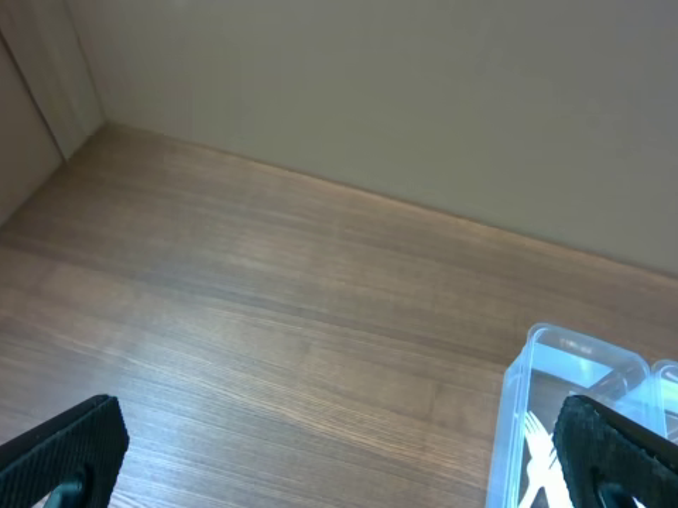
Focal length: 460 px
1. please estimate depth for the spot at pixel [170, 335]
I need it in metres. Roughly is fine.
Around 0.57 m.
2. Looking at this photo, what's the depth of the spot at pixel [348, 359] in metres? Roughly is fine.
I'd say 0.57 m.
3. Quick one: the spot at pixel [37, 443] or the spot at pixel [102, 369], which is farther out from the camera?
The spot at pixel [102, 369] lies farther out.
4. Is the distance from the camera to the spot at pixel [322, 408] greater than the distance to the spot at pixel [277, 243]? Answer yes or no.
No.
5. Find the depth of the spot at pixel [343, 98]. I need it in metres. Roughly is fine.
It's roughly 0.62 m from the lens.
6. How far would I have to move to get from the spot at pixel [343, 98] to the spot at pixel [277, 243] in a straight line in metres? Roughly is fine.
approx 0.22 m
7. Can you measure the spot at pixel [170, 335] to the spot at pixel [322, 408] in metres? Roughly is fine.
Looks like 0.21 m.
